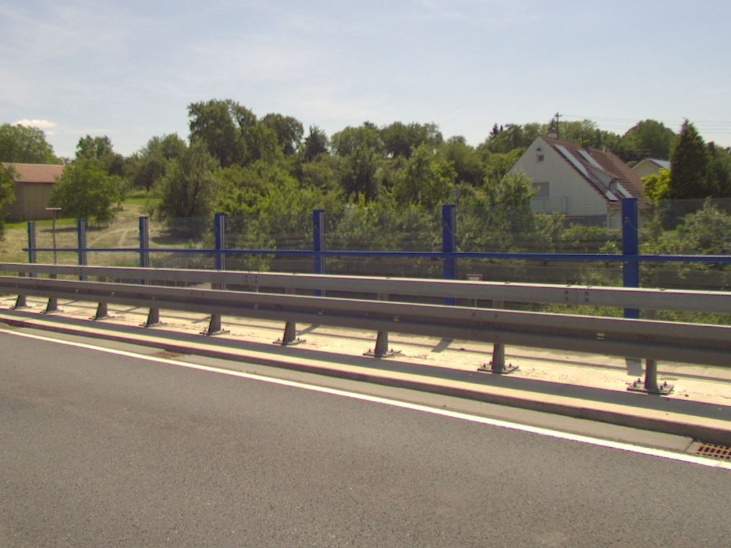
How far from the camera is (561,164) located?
158 feet

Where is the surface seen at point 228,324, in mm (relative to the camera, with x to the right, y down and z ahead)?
(-1724, 623, 8498)

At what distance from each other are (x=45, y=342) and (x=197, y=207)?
45.0m

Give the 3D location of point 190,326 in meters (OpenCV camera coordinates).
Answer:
(-2.74, 0.80, 10.49)

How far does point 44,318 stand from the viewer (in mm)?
12042

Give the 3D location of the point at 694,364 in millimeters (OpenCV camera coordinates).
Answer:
(2487, 658, 5682)

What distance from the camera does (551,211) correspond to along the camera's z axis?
47.6 metres

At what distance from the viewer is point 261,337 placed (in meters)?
9.43

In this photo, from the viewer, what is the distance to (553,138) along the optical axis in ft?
170

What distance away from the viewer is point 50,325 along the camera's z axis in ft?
36.6

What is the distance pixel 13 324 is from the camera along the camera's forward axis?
37.4 ft

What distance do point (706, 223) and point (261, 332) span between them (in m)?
40.6

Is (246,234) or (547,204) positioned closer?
(246,234)

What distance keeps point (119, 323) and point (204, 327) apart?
1855mm

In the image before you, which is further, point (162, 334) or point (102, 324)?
point (102, 324)

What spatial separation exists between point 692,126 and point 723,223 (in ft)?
40.9

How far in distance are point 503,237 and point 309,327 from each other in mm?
28807

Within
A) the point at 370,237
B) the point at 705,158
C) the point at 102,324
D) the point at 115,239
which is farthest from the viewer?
the point at 115,239

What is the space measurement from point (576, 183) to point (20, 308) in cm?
4064

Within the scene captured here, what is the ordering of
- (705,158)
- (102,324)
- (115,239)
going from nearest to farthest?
(102,324) < (705,158) < (115,239)

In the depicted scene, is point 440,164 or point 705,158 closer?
point 440,164

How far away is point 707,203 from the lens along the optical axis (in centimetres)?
4549

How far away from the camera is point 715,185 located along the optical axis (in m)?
50.0
